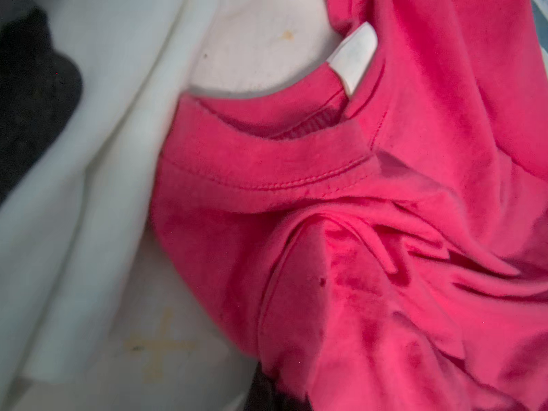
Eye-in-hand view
Pixel (x=416, y=357) closer than 6 inches to the lens?
Yes.
Find the real distance, not the image one, between pixel (x=139, y=124) and pixel (x=416, y=357). In inches, please. Leave out the unit.
5.7
Estimate the true distance between pixel (x=51, y=297) and pixel (x=512, y=71). In inches, please. Leave out the unit.
10.4
How far off is pixel (x=51, y=297) from whoever took this picture? In inches, please. Leave out the unit.
2.4
Distance from camera to pixel (x=215, y=239) minus distance to pixel (x=51, y=124): what is it? In inches, please. Leave out the unit.
1.0
Depth to pixel (x=512, y=71), please. In inches, please. Leave out the unit.
6.3
